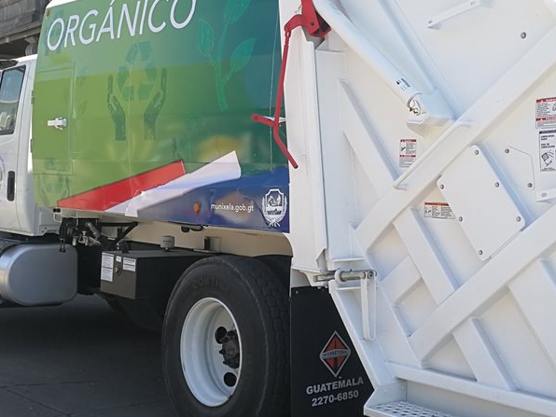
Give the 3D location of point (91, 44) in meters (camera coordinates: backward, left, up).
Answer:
(-7.20, 1.50, 1.33)

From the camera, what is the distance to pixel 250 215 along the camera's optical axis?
554cm

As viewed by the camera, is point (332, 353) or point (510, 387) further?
point (332, 353)

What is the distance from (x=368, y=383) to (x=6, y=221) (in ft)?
15.6

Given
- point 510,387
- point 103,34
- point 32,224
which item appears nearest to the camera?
point 510,387

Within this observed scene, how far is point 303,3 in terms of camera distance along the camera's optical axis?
5.05 metres

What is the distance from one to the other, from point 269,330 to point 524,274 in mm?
1685

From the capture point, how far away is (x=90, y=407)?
6724 millimetres

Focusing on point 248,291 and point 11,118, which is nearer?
point 248,291

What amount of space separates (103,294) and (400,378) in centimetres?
412

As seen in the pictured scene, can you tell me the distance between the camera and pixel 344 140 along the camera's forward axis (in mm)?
5012

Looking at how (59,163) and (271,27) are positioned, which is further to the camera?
(59,163)

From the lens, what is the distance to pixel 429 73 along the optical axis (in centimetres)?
456

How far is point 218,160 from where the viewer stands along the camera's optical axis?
580 centimetres

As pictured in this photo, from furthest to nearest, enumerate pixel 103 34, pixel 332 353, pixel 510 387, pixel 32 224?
1. pixel 32 224
2. pixel 103 34
3. pixel 332 353
4. pixel 510 387

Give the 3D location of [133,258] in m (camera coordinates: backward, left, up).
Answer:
(-6.72, 1.06, -0.37)

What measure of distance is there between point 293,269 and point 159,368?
3.25 m

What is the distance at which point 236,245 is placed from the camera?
6150 millimetres

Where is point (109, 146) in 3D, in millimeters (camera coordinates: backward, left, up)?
(-6918, 1290, 478)

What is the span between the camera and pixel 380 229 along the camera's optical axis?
4.83m

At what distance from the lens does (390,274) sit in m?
4.81

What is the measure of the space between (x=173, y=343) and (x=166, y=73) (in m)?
1.85

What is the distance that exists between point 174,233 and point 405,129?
2.58m
